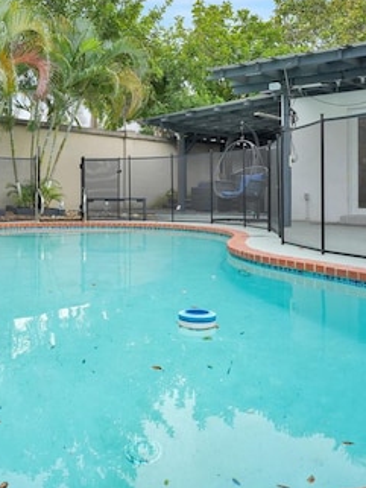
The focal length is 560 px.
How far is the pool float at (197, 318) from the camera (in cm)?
379.5
